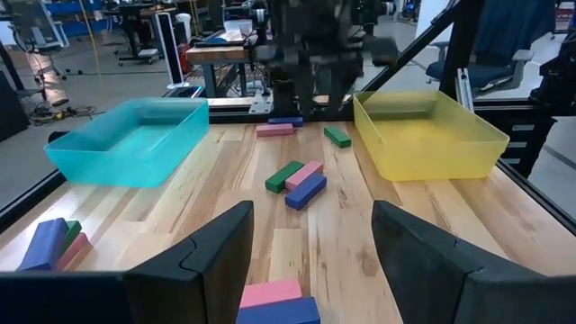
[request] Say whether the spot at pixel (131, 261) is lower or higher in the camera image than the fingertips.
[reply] lower
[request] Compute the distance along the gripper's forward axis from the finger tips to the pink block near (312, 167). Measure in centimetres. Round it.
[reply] approximately 34 centimetres
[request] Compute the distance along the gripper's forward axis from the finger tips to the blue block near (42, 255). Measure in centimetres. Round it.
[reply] approximately 14 centimetres
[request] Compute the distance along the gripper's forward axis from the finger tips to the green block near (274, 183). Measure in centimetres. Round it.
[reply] approximately 31 centimetres
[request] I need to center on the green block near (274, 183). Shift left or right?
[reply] left
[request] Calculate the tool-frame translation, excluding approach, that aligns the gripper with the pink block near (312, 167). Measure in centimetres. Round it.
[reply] right by 2 centimetres and down by 11 centimetres
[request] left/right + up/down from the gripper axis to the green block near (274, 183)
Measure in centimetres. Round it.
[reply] left by 3 centimetres and down by 12 centimetres
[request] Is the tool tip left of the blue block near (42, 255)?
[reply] no
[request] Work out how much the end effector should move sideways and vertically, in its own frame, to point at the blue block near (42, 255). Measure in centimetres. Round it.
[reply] left by 26 centimetres and down by 13 centimetres
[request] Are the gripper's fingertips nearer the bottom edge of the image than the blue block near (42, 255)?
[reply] no
